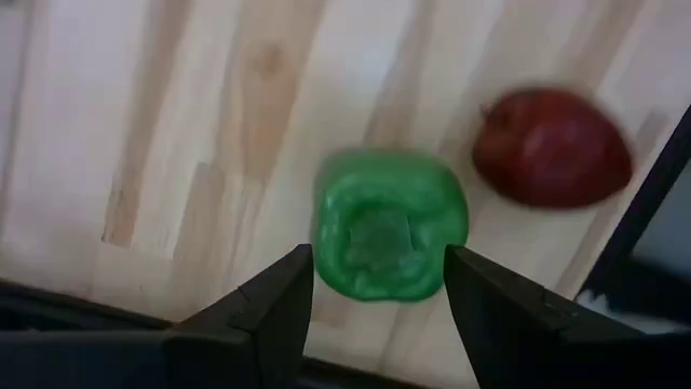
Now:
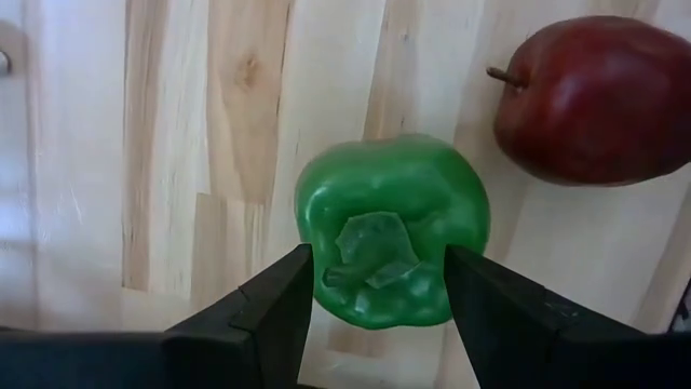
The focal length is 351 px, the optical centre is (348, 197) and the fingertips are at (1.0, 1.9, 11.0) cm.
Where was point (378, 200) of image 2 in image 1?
[389, 200]
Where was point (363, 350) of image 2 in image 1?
[328, 319]
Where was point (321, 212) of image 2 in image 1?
[341, 203]
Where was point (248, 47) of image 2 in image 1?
[275, 37]
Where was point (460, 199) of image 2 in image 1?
[450, 207]
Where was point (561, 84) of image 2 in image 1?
[532, 138]
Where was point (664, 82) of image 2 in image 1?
[601, 149]
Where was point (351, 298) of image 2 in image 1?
[352, 276]
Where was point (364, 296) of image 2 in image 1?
[364, 275]
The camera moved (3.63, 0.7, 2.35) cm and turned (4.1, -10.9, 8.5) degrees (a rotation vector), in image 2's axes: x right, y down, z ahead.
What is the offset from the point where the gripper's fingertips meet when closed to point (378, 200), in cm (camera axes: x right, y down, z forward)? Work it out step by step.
Match in image 1: (389, 200)
Lens distortion: small
With the camera's turn undone = (389, 200) rotated by (-4.1, 10.9, -8.5) degrees = (461, 214)
Disparity in x = 461 - 378 = 83 px
Pixels from centre = 461 - 348 = 113 px
Depth = (focal length * move right - pixels from centre * move ahead) / disparity = (351 * 3.63 - 113 * 2.35) / 83 = (1274.13 - 265.55) / 83 = 1008.58 / 83 = 12.2 cm
Right of the camera = (x - centre x) * depth / focal length = (378 - 348) * 12.2 / 351 = 1.0 cm
Down from the camera = (y - centre y) * depth / focal length = (200 - 197) * 12.2 / 351 = 0.1 cm
Offset = (right, down, depth) - fingertips = (1.0, 0.1, 12.2) - (1.0, 1.9, 11.0) = (0.0, -1.8, 1.2) cm
Would the fingertips close on that exact spot? no
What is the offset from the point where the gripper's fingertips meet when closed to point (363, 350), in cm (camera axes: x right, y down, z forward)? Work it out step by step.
Match in image 1: (328, 319)
Lens distortion: small
With the camera's turn undone = (328, 319) rotated by (-4.1, 10.9, -8.5) degrees = (416, 346)
Disparity in x = 416 - 363 = 53 px
Pixels from centre = 416 - 348 = 68 px
Depth = (focal length * move right - pixels from centre * move ahead) / disparity = (351 * 3.63 - 68 * 2.35) / 53 = (1274.13 - 159.8) / 53 = 1114.33 / 53 = 21.0 cm
Right of the camera = (x - centre x) * depth / focal length = (363 - 348) * 21.0 / 351 = 0.9 cm
Down from the camera = (y - centre y) * depth / focal length = (350 - 197) * 21.0 / 351 = 9.2 cm
Offset = (right, down, depth) - fingertips = (0.9, 9.2, 21.0) - (1.0, 1.9, 11.0) = (-0.1, 7.3, 10.0) cm
Would the fingertips close on that exact spot? no
